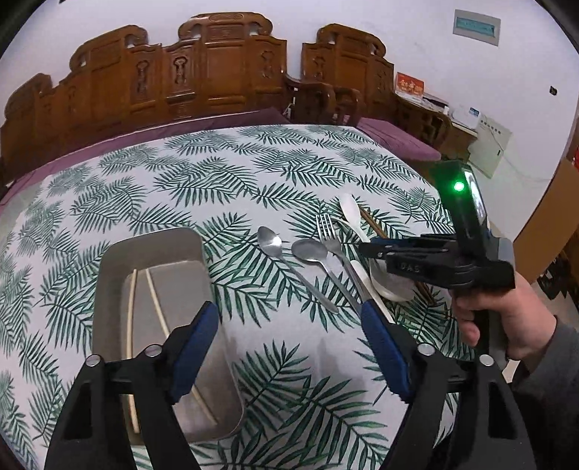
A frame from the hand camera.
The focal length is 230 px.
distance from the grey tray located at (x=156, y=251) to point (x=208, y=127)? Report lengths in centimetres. 88.5 centimetres
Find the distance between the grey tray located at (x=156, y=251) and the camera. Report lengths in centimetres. 24.0 centimetres
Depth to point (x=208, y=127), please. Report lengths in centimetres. 93.0 centimetres
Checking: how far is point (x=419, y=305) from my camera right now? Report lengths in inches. 9.9 inches
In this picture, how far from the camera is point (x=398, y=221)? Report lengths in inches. 14.7 inches
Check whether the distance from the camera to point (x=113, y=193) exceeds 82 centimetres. no
